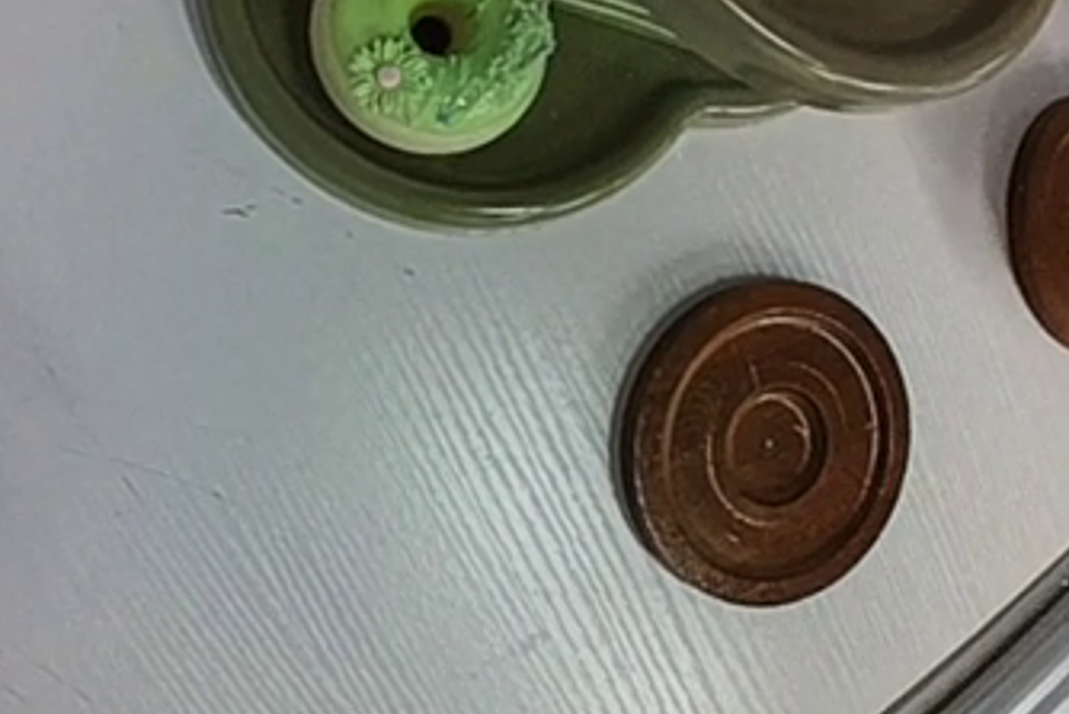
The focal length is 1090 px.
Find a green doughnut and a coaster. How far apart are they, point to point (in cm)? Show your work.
Green doughnut: pixel (433, 43), depth ≈ 30.4 cm
Coaster: pixel (763, 440), depth ≈ 35.3 cm
Difference in the image plane ≈ 16.0 cm
Depth difference = 35.3 − 30.4 = 4.9 cm
Distance = √(difference in the image plane² + depth difference²) = √(16.0² + 4.9²) = 16.7 cm
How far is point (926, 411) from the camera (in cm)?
38.0
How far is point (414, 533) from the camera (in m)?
0.33
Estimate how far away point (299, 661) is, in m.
0.32
